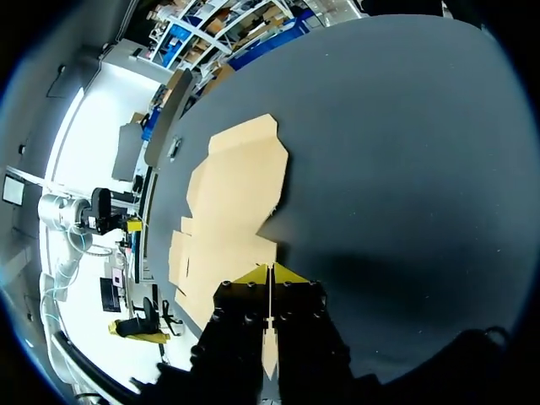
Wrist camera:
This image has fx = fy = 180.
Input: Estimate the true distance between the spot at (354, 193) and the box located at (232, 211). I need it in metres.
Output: around 0.177 metres
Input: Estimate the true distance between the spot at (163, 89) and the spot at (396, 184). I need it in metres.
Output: around 3.733 metres
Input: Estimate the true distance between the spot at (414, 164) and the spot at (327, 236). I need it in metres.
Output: around 0.109 metres
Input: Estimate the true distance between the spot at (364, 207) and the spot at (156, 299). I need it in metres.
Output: around 3.884 metres
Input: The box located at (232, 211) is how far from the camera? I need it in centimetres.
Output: around 26.4 centimetres
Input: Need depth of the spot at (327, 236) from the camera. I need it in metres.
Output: around 0.163 metres
